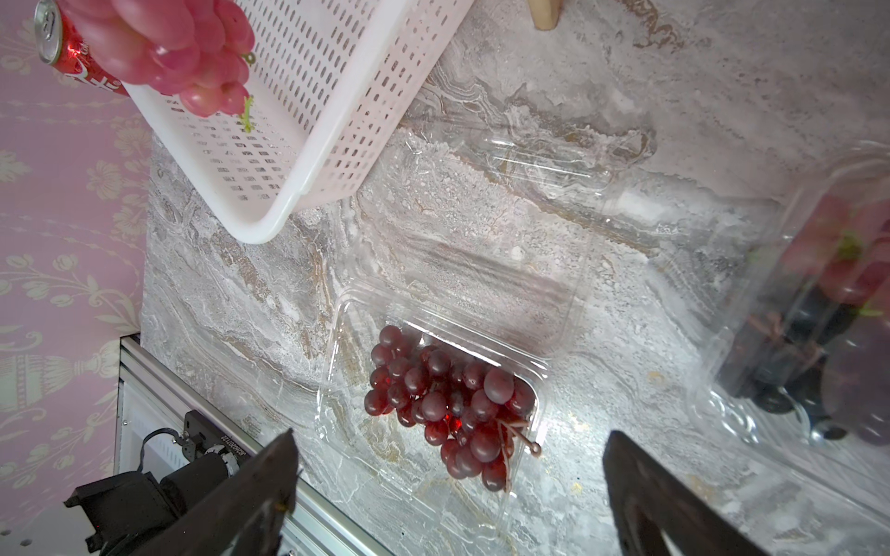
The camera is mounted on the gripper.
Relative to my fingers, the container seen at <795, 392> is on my right.
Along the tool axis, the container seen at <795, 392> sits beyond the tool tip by 5.4 cm.
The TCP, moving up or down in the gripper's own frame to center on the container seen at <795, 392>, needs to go 3.3 cm down.
